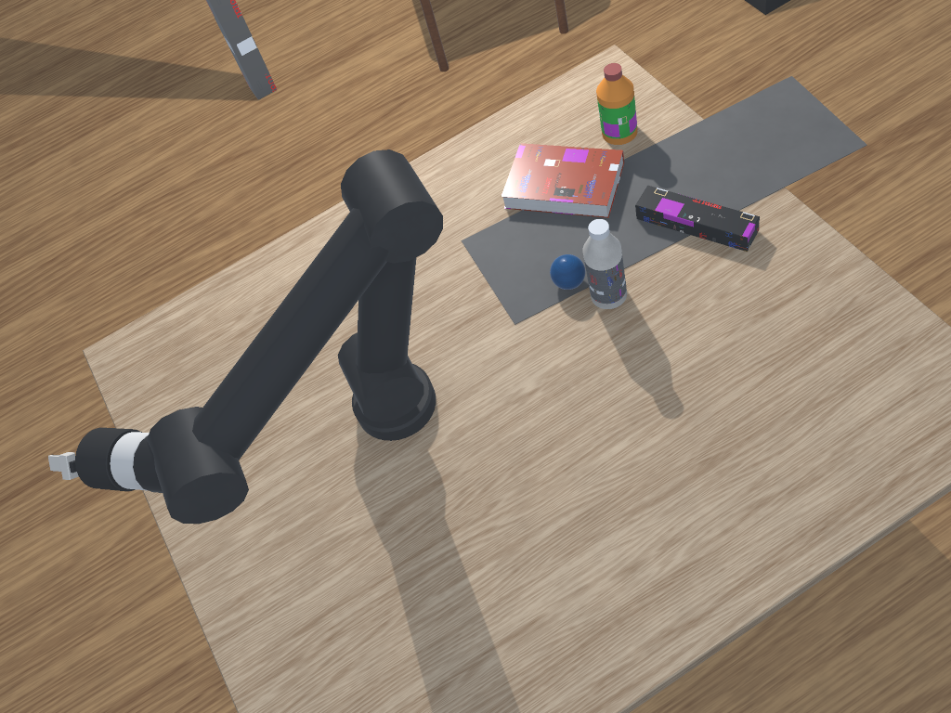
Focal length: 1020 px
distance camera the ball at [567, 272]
1.60 metres

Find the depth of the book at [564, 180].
1.73 metres

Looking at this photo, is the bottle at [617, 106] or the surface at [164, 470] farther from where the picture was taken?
The bottle at [617, 106]

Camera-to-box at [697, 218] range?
1.63 metres

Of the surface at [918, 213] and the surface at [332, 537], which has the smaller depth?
The surface at [332, 537]

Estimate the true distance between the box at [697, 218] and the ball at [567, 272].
0.23 metres

